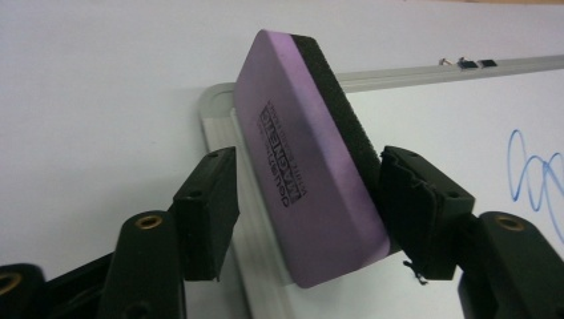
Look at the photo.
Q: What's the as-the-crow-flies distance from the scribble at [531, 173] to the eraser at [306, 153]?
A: approx 183mm
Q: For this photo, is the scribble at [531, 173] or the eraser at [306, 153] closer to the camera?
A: That would be the eraser.
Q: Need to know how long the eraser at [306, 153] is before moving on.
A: close to 106mm
